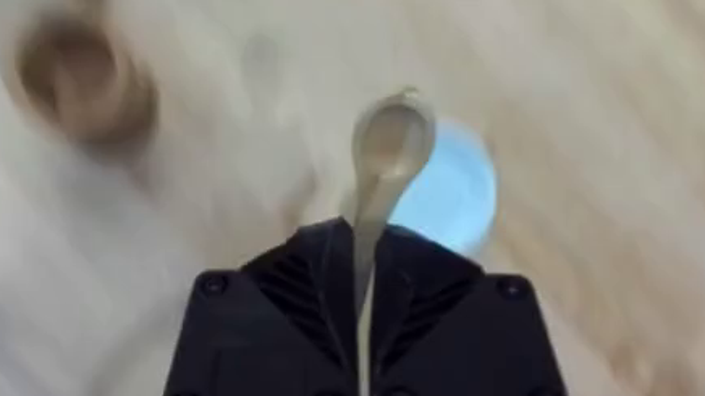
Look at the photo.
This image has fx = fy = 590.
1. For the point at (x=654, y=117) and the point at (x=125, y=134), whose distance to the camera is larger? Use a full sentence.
Of the point at (x=654, y=117) and the point at (x=125, y=134), the more distant from the viewpoint is the point at (x=654, y=117).
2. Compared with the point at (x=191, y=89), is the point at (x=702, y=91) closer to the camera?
No.
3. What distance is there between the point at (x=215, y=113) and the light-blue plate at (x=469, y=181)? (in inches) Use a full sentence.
A straight line from the point at (x=215, y=113) to the light-blue plate at (x=469, y=181) would be 6.2in long.
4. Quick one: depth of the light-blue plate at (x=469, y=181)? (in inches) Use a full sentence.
Looking through the camera, the light-blue plate at (x=469, y=181) is about 14.4in away.
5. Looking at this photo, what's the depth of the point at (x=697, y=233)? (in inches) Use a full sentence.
The distance from the camera to the point at (x=697, y=233) is 15.6in.
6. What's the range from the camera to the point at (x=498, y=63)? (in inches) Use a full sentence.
From where the picture was taken, the point at (x=498, y=63) is about 15.1in away.
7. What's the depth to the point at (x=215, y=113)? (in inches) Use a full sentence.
From where the picture was taken, the point at (x=215, y=113) is about 13.8in away.
